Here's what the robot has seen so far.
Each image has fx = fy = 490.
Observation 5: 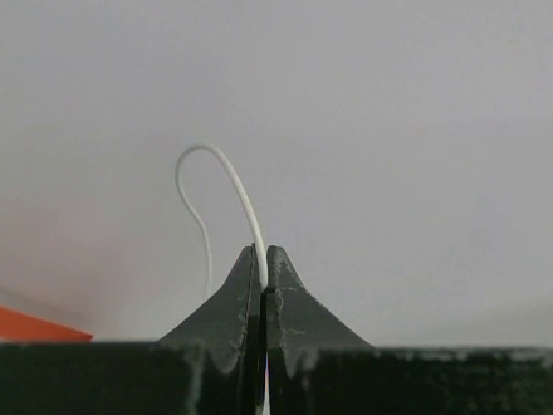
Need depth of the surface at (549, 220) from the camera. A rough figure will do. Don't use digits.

Fifty-two centimetres

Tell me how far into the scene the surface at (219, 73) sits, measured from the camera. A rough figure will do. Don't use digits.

Forty-six centimetres

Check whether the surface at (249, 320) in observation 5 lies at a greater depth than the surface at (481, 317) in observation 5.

No

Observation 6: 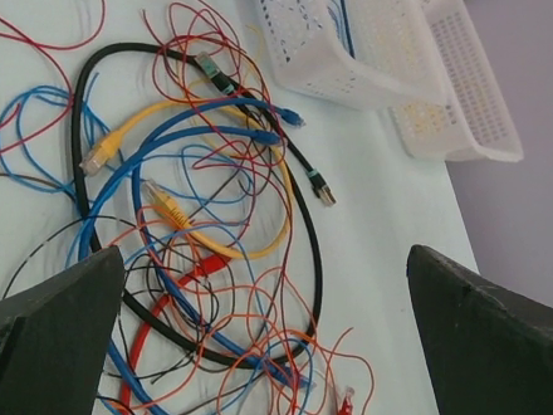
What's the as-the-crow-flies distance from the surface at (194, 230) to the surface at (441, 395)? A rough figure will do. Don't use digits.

Twenty-seven centimetres

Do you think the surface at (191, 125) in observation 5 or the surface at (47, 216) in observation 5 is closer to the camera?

The surface at (191, 125) in observation 5

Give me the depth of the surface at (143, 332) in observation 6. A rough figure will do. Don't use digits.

Thirty-three centimetres

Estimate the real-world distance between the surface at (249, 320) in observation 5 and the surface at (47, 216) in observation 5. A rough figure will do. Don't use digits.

Fifty-five centimetres

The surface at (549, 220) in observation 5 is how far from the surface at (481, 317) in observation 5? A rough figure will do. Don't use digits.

Fifteen centimetres

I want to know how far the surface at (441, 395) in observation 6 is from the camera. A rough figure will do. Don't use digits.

Twelve centimetres

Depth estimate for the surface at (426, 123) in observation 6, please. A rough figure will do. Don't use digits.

Seventy centimetres

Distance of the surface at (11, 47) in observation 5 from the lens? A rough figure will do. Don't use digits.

Forty-six centimetres

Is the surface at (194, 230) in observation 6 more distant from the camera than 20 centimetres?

Yes

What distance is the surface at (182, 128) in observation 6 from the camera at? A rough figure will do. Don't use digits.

Forty-one centimetres

